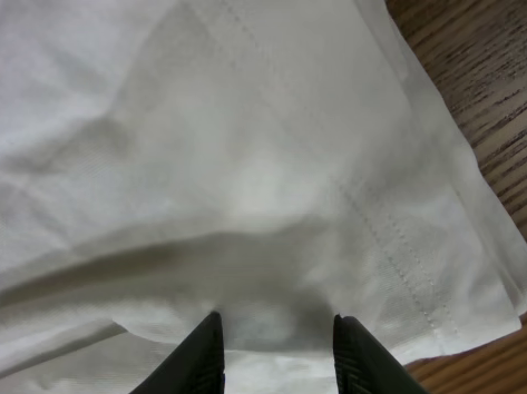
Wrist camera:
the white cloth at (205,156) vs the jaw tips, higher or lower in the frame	higher
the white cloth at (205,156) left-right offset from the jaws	left: 1 inch
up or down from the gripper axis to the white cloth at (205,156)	up
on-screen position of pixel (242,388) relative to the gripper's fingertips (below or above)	below
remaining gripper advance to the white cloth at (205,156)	1 inch
